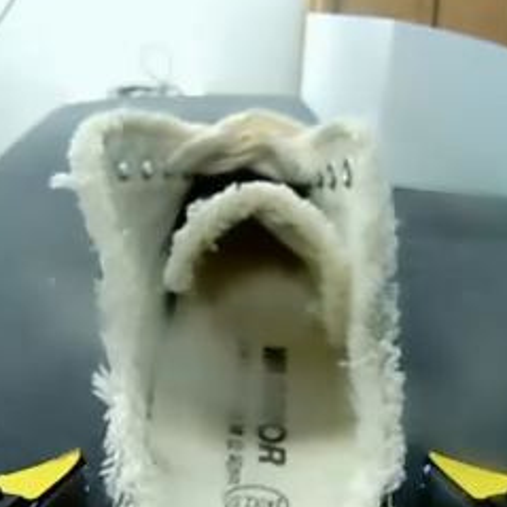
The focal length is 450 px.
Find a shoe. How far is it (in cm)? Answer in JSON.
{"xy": [200, 317], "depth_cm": 15.9}
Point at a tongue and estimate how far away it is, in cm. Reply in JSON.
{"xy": [219, 225], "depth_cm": 12.7}
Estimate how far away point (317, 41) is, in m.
0.522
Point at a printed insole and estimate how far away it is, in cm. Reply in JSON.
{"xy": [251, 416], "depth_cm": 13.4}
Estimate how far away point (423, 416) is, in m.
0.167
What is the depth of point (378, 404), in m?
0.103
